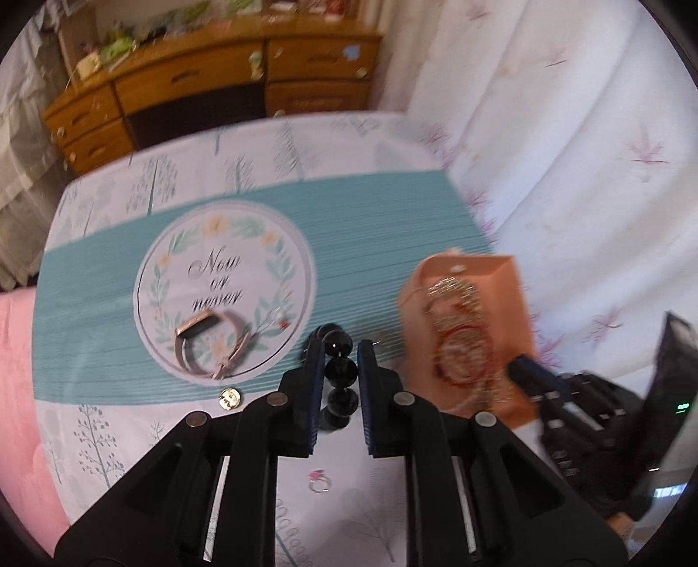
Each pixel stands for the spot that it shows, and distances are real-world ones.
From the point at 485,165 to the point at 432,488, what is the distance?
0.541m

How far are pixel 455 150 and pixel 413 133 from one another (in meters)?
0.146

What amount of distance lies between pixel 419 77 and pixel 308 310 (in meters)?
0.582

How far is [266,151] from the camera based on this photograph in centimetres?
34.1

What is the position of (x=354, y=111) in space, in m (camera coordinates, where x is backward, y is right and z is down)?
(-0.821, 0.041, -0.573)

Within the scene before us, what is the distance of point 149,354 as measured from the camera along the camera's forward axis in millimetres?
207

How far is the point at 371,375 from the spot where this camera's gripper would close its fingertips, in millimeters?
39

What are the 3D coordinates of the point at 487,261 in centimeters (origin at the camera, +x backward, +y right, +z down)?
(-25.9, 15.6, -1.4)

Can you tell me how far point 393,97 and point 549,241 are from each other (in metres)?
0.584

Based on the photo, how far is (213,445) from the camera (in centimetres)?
6.1

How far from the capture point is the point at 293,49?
0.563 metres

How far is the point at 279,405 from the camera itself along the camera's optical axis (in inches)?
2.96

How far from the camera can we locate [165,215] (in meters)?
0.277

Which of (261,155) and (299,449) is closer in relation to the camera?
(299,449)

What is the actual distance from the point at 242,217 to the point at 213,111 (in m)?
0.671

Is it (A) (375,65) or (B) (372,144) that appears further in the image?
(A) (375,65)

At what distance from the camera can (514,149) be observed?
0.372 m

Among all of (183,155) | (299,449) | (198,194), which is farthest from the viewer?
(183,155)

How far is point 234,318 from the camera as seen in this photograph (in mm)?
237

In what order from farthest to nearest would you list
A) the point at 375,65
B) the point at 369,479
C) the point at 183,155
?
the point at 375,65 > the point at 183,155 > the point at 369,479

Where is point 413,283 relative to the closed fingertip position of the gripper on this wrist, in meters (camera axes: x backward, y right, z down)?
(-0.094, 0.061, -0.027)

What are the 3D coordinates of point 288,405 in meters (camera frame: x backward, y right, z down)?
(-0.076, -0.017, 0.041)

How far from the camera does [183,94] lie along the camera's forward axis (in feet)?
1.884

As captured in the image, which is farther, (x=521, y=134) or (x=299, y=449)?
(x=521, y=134)

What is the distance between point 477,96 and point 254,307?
52.2cm

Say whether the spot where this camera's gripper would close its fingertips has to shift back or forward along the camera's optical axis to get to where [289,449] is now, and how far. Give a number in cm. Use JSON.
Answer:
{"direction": "back", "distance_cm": 6.4}

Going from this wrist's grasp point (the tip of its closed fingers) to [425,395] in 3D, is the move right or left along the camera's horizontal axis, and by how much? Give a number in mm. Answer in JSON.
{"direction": "right", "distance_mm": 67}
